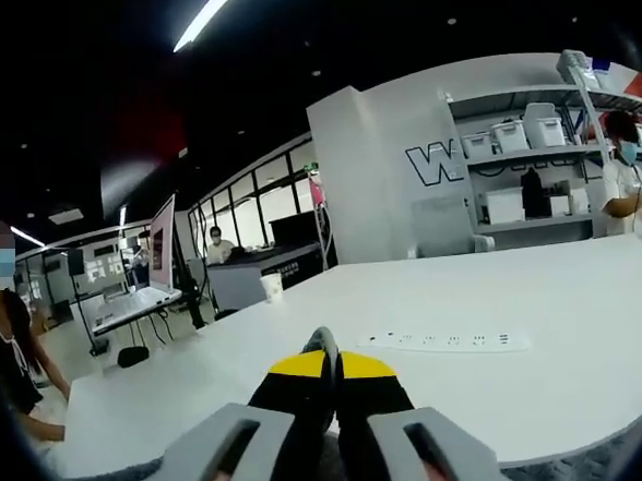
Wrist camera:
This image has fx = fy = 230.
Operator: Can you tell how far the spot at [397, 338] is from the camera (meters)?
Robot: 0.35 m
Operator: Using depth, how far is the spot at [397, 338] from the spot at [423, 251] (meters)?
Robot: 1.49 m
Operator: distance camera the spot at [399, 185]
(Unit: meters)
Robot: 2.46 m
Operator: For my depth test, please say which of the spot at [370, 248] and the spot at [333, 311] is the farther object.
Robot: the spot at [370, 248]
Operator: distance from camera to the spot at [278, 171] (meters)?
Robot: 4.12 m
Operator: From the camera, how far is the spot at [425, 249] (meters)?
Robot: 1.67 m
